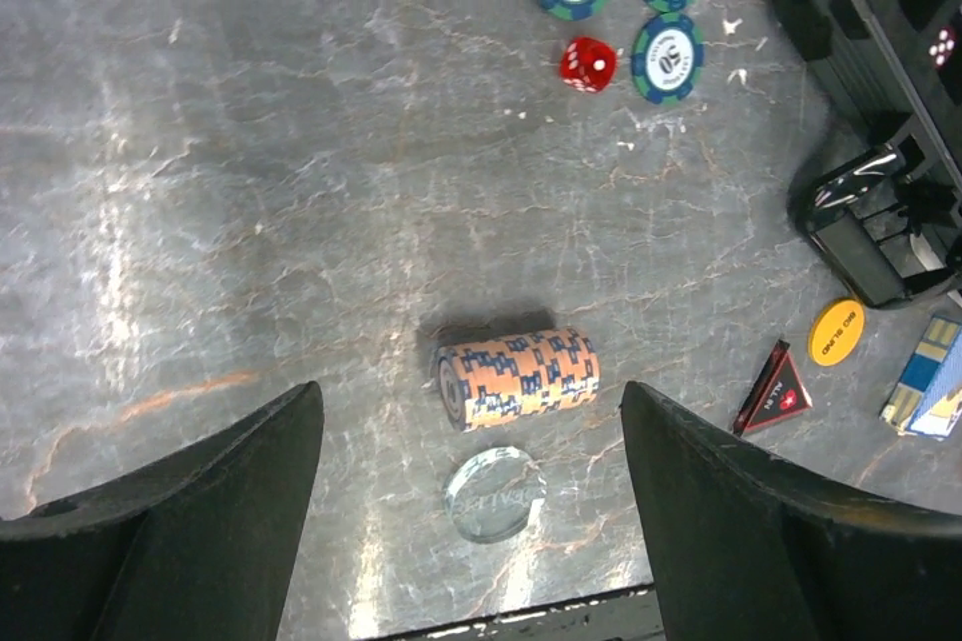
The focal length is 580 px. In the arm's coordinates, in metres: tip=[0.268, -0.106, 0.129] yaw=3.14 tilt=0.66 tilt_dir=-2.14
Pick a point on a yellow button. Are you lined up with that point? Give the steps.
Yellow button: at (838, 327)
Spot straight below the gripper: (370, 281)
Offset right in the image ≈ 0.312 m
Offset up in the image ≈ -0.068 m
Image right, in the arm's axes = (cos(yaw), sin(yaw)) = (cos(3.14), sin(3.14)) = (-1.000, 0.002)
Image up, in the arm's axes = (-sin(yaw), cos(yaw)) = (-0.002, -1.000)
Move = offset right × image right + offset up × image up = 0.312 × (-1.000, 0.002) + (-0.068) × (-0.002, -1.000) = (-0.312, 0.069) m
New position = tip + move = (0.268, -0.106) + (-0.312, 0.069) = (-0.044, -0.037) m
Distance to move = √((-0.312)² + 0.069²) = 0.320 m
Lined up (within 0.02 m)? 0.320 ≥ 0.02, so no
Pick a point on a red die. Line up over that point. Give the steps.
Red die: at (589, 56)
Spot straight below the gripper: (370, 281)
Offset right in the image ≈ 0.096 m
Offset up in the image ≈ 0.092 m
Image right, in the arm's axes = (cos(yaw), sin(yaw)) = (cos(3.14), sin(3.14)) = (-1.000, 0.002)
Image up, in the arm's axes = (-sin(yaw), cos(yaw)) = (-0.002, -1.000)
Move = offset right × image right + offset up × image up = 0.096 × (-1.000, 0.002) + 0.092 × (-0.002, -1.000) = (-0.096, -0.092) m
New position = tip + move = (0.268, -0.106) + (-0.096, -0.092) = (0.172, -0.198) m
Distance to move = √((-0.096)² + (-0.092)²) = 0.133 m
Already lined up (within 0.02 m)? 0.133 ≥ 0.02, so no
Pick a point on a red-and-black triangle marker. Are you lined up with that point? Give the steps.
Red-and-black triangle marker: at (779, 399)
Spot straight below the gripper: (370, 281)
Offset right in the image ≈ 0.264 m
Offset up in the image ≈ -0.110 m
Image right, in the arm's axes = (cos(yaw), sin(yaw)) = (cos(3.14), sin(3.14)) = (-1.000, 0.002)
Image up, in the arm's axes = (-sin(yaw), cos(yaw)) = (-0.002, -1.000)
Move = offset right × image right + offset up × image up = 0.264 × (-1.000, 0.002) + (-0.110) × (-0.002, -1.000) = (-0.264, 0.111) m
New position = tip + move = (0.268, -0.106) + (-0.264, 0.111) = (0.004, 0.005) m
Distance to move = √((-0.264)² + 0.111²) = 0.286 m
Lined up (within 0.02 m)? 0.286 ≥ 0.02, so no
